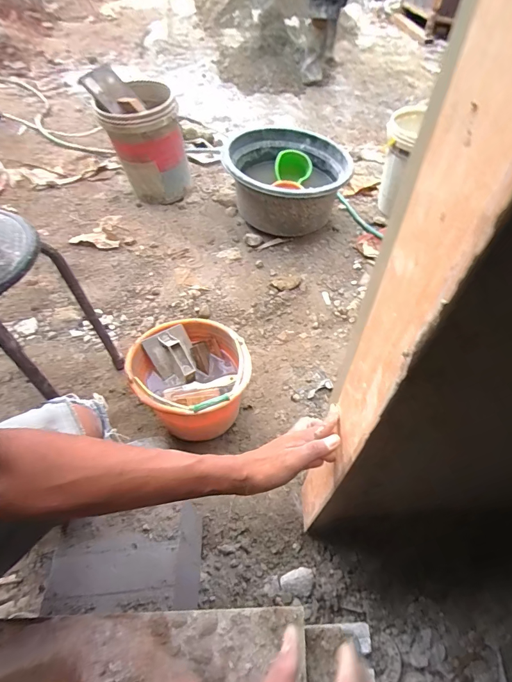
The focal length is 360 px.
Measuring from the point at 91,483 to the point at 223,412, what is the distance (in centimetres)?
50.8

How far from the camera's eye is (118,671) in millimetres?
461

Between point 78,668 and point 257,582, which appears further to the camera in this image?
point 257,582

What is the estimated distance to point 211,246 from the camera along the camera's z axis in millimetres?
1534

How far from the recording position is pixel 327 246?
1521 millimetres

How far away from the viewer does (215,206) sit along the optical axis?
1726 millimetres

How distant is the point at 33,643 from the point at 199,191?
172.7 cm

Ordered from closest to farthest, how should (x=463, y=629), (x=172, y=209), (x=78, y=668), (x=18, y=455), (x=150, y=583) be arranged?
(x=18, y=455)
(x=78, y=668)
(x=150, y=583)
(x=463, y=629)
(x=172, y=209)

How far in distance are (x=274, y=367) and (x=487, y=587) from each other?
78.1 cm

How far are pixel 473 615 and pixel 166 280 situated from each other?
133.7 cm

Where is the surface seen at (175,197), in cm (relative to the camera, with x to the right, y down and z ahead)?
(-33.6, -64.1, 174.1)

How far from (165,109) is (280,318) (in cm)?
90.6

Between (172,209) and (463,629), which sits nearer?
(463,629)

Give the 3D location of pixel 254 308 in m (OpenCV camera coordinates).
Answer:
(0.011, -0.110, 1.303)

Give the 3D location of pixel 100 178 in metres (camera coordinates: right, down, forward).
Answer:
(-0.711, -0.765, 1.886)

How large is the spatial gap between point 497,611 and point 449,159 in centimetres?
95.0

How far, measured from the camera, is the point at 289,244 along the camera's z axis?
1526mm

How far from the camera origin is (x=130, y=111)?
153.7 cm

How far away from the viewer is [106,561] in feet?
1.95

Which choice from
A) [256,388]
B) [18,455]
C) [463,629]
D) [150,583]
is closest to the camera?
[18,455]

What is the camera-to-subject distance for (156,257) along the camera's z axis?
1.49 metres

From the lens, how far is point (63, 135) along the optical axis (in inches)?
82.40

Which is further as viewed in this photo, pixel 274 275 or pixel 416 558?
pixel 274 275
